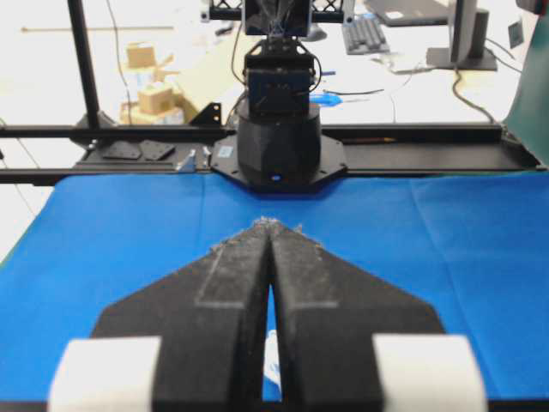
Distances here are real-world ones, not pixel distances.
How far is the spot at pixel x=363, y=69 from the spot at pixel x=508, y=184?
approximately 59.5 centimeters
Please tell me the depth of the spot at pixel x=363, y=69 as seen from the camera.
approximately 130.0 centimeters
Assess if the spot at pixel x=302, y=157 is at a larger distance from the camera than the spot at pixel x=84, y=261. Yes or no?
yes
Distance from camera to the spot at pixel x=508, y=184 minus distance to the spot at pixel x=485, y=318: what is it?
approximately 23.6 centimeters
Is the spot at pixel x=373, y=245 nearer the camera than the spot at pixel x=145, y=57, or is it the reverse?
the spot at pixel x=373, y=245
